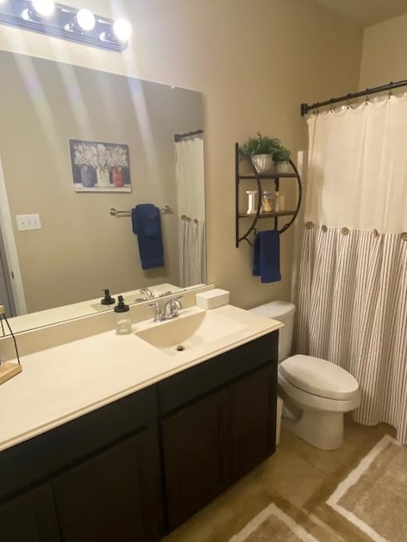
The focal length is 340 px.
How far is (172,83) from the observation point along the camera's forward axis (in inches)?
62.6

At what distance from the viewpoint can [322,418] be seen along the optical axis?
6.09 ft

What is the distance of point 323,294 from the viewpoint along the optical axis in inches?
86.1

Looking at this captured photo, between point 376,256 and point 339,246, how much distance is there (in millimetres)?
230

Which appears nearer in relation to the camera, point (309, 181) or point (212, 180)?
point (212, 180)

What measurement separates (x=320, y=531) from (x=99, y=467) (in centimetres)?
105

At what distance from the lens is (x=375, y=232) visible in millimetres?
1889

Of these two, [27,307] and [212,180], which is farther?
[212,180]

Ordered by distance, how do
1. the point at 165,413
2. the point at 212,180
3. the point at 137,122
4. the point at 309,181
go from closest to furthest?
the point at 165,413, the point at 137,122, the point at 212,180, the point at 309,181

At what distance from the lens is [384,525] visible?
57.2 inches

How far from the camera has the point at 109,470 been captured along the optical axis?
111 cm

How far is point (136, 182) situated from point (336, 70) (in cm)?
169

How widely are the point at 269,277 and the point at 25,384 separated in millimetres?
1408

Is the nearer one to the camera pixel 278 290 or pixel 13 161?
pixel 13 161

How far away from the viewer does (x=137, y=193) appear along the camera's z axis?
5.19ft

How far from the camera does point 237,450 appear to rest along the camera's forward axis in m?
1.54

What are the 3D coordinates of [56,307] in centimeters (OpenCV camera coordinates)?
(-62, 16, 144)

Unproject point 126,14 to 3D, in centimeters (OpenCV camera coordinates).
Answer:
(-31, -105, 143)

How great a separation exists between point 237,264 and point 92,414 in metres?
1.24

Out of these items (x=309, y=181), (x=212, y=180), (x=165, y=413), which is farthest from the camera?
(x=309, y=181)

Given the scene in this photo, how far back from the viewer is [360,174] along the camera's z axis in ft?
6.28

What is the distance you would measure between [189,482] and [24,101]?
161 centimetres

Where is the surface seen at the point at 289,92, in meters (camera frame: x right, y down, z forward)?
(0.52, -1.07, 2.06)
